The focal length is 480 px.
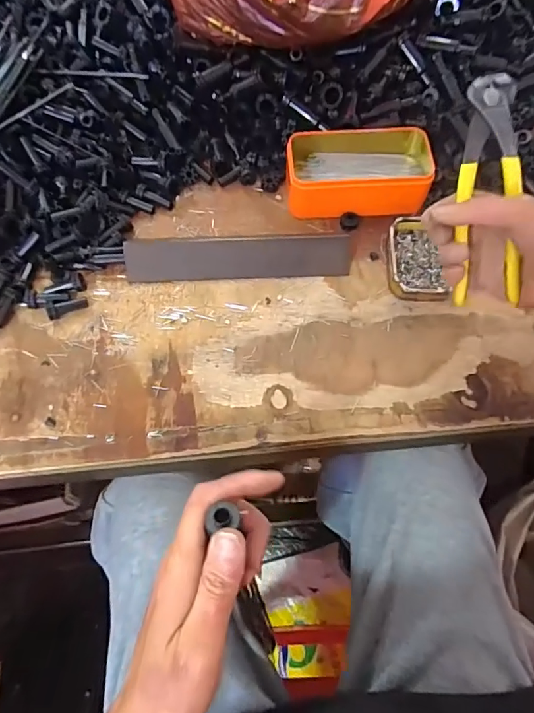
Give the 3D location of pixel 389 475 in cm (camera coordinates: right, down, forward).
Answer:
(11.5, 11.2, 45.5)

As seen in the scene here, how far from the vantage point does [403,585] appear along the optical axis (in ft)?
1.417

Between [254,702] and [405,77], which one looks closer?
[254,702]

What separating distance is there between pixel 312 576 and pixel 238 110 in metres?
0.879

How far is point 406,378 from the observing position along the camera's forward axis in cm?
43.1

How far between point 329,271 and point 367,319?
0.065 meters

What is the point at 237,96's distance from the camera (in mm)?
529

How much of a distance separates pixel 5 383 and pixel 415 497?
0.385 metres

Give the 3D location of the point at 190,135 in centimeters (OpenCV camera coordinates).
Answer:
(-8.5, -24.6, 53.8)

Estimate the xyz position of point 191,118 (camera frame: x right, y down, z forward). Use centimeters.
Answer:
(-8.3, -26.3, 53.4)

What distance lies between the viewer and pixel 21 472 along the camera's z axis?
403mm

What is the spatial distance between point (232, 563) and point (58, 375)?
0.891ft

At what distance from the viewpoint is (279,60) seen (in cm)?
52.9

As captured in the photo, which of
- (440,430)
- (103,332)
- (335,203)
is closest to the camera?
(440,430)

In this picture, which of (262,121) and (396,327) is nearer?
(396,327)

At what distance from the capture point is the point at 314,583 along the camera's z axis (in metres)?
1.004

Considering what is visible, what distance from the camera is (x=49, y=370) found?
1.442ft

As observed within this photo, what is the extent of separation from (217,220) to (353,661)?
45.5cm

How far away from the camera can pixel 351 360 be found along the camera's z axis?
0.443m

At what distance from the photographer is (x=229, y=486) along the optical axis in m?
0.273

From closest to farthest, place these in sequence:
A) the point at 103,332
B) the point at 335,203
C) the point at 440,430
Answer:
the point at 440,430 < the point at 103,332 < the point at 335,203

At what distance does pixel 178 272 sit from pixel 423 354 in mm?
251

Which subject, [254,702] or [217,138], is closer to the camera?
[254,702]
